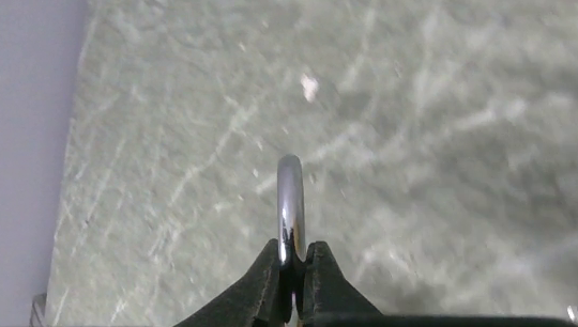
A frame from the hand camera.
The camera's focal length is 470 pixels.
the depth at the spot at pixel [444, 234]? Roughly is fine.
It's roughly 0.18 m from the lens.

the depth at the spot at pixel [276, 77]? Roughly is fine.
It's roughly 0.26 m from the lens.

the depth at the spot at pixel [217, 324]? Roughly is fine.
It's roughly 0.08 m from the lens.

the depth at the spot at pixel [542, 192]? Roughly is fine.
It's roughly 0.15 m from the lens.

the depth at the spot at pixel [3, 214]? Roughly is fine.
It's roughly 0.54 m from the lens.

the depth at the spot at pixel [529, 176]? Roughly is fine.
It's roughly 0.16 m from the lens.

